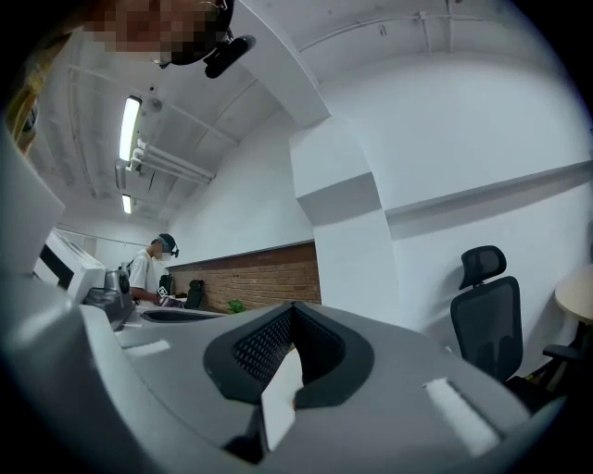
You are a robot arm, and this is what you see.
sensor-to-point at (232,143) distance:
1.90 m
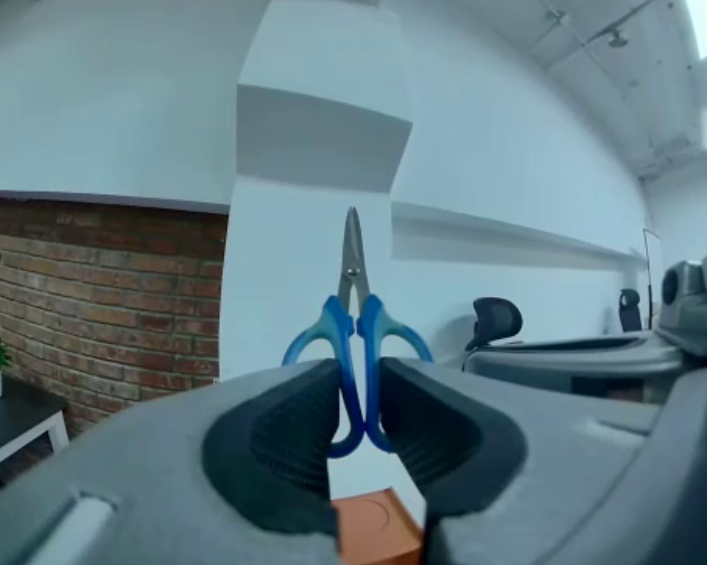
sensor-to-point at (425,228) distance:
0.88 m
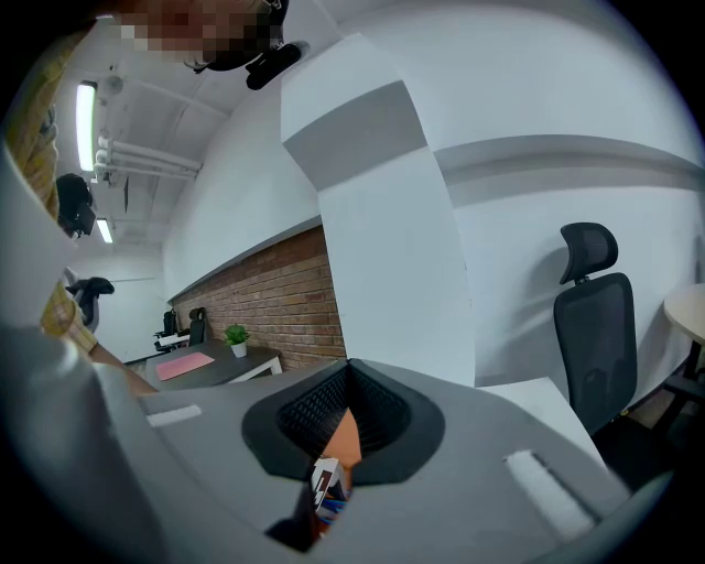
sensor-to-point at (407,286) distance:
0.47 m
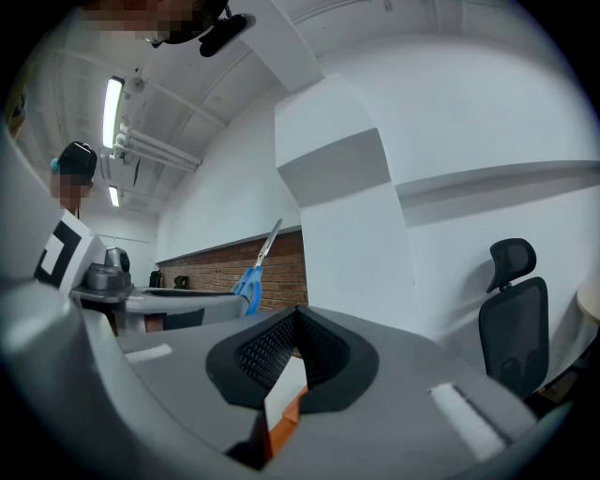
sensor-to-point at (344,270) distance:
0.53 m
